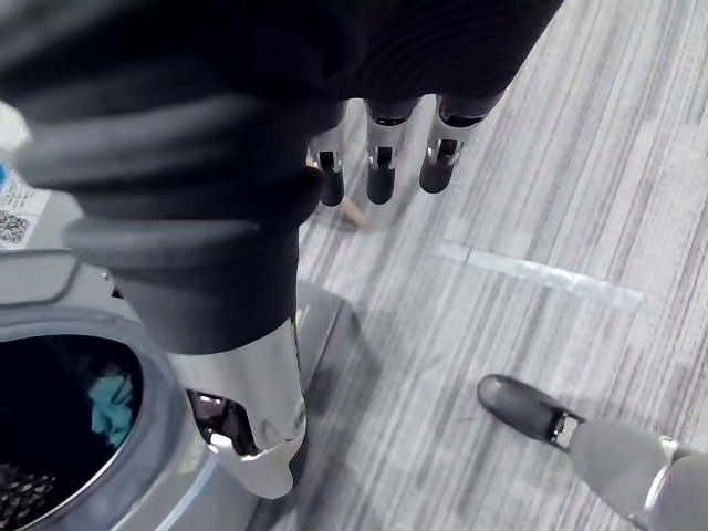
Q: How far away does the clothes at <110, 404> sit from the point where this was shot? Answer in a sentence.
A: The clothes at <110, 404> appear at a camera distance of 19.7 in.
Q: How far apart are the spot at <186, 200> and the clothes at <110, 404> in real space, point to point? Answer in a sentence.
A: The actual distance between the spot at <186, 200> and the clothes at <110, 404> is close to 23.3 in.
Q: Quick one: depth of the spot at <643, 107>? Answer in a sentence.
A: From the viewpoint of this photo, the spot at <643, 107> is 22.8 in away.
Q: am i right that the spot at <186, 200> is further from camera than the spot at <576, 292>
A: No
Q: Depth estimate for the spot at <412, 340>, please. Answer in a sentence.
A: In this image, the depth of the spot at <412, 340> is roughly 25.6 in.
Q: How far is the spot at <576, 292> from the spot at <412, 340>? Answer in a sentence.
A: The estimated distance from the spot at <412, 340> to the spot at <576, 292> is 11.3 in.
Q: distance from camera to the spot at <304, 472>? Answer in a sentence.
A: Seen from the camera, the spot at <304, 472> lies at a depth of 26.6 in.
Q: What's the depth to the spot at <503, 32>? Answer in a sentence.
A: From the lens, the spot at <503, 32> is about 2.7 in away.
